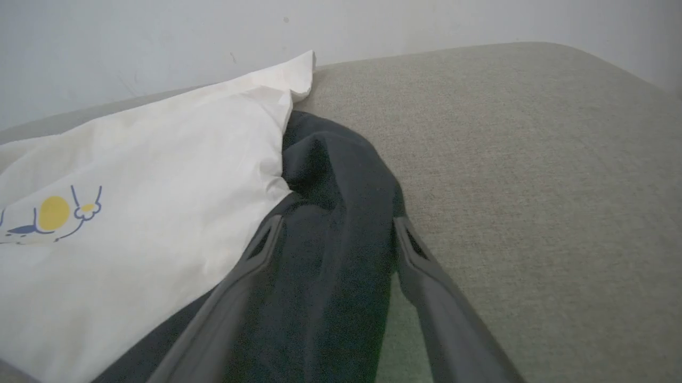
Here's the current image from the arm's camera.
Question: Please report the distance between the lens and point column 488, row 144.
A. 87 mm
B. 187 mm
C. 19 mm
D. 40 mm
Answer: B

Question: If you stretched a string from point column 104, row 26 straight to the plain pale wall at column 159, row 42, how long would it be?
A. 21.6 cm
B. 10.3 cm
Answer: B

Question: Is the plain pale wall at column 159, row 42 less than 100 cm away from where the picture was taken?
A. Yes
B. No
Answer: A

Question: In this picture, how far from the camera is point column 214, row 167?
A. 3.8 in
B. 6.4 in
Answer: B

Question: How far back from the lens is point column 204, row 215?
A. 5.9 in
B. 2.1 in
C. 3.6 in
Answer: A

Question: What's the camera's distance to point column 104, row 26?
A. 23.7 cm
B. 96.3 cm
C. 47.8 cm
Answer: C

